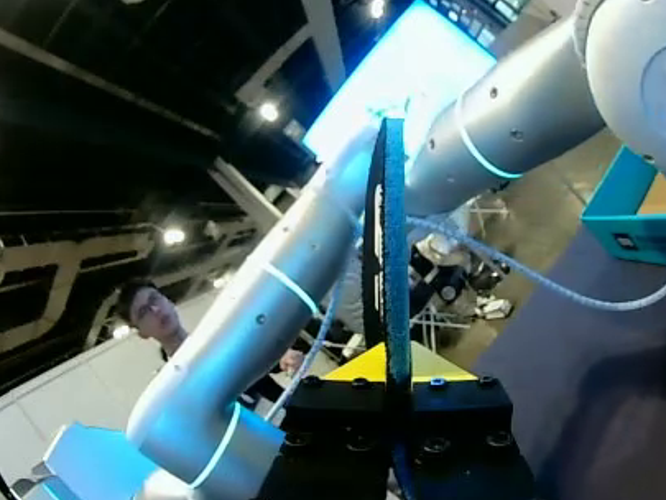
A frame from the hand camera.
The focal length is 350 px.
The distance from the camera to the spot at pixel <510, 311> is 2.338 meters.
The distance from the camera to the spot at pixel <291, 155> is 7.330 meters.
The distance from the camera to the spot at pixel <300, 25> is 5.145 meters.
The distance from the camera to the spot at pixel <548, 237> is 2.466 meters.
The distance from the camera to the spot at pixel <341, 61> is 6.217 meters.
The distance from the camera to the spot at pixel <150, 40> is 3.685 meters.
